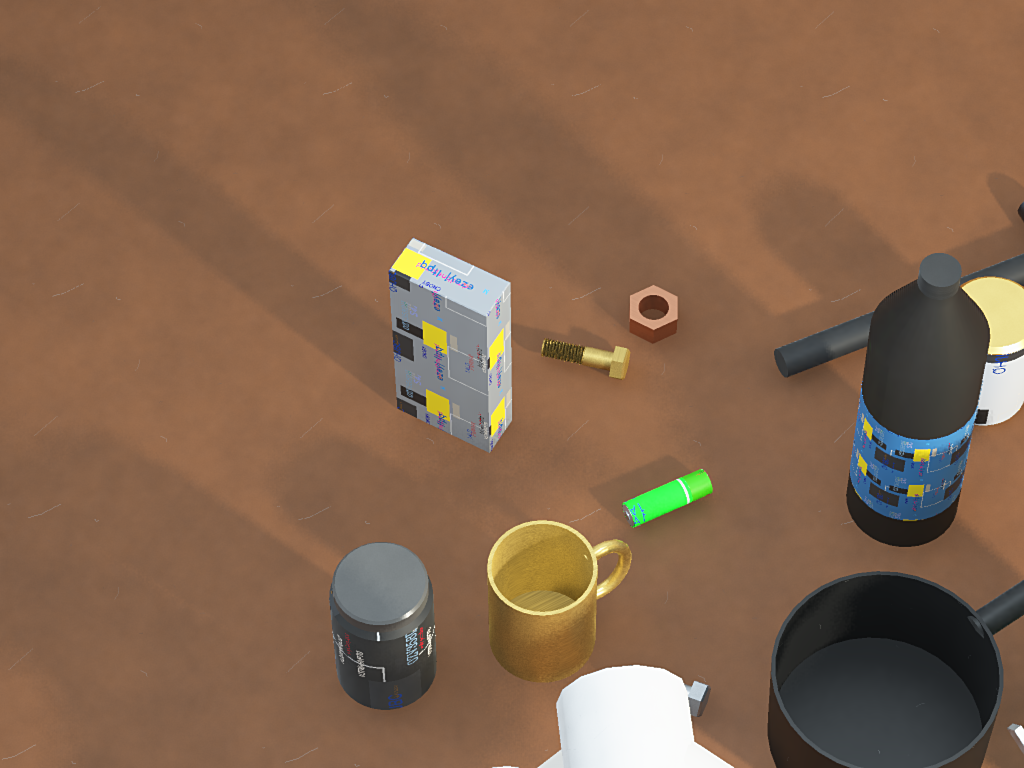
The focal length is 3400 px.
Tell me how far into the scene the mug located at [547, 598] sits, measured from the camera. Measure in m. Roughly is fine.
2.6
Find the depth of the pot located at [887, 675]. Measure in m. Roughly is fine.
2.6
what is distance of the bolt located at [589, 356] to the camera
Measure in m. Roughly is fine.
2.7
what's the real distance the spot at [486, 425] to the bolt located at [589, 356]
Measure in m. Roughly is fine.
0.1
Can you tell how far the jar located at [383, 626] is from the camera, in m? Roughly is fine.
2.5
Need depth of the spot at [842, 741] from the camera. Measure in m. Roughly is fine.
2.6
